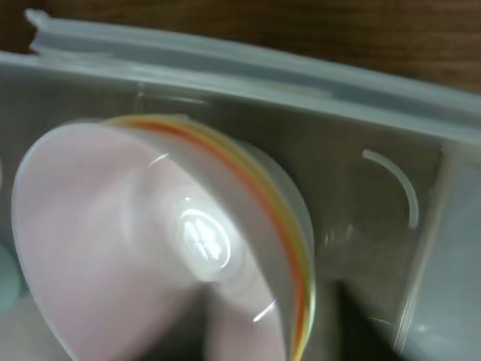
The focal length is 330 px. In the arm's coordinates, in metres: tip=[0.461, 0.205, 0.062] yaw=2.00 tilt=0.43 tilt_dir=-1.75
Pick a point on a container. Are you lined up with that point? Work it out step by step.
Container: pixel (471, 280)
Where the gripper would land: (315, 226)
Offset right in the image ≈ 0.068 m
Offset up in the image ≈ -0.016 m
Image right, in the arm's axes = (cos(yaw), sin(yaw)) = (cos(2.00), sin(2.00)) = (-0.416, 0.909)
Image up, in the arm's axes = (-sin(yaw), cos(yaw)) = (-0.909, -0.416)
Move = offset right × image right + offset up × image up = 0.068 × (-0.416, 0.909) + (-0.016) × (-0.909, -0.416) = (-0.014, 0.068) m
Goal = tip + move = (0.461, 0.205) + (-0.014, 0.068) = (0.447, 0.273) m
Distance to move = √((-0.014)² + 0.068²) = 0.069 m
Lined up (within 0.02 m)? 0.069 ≥ 0.02, so no
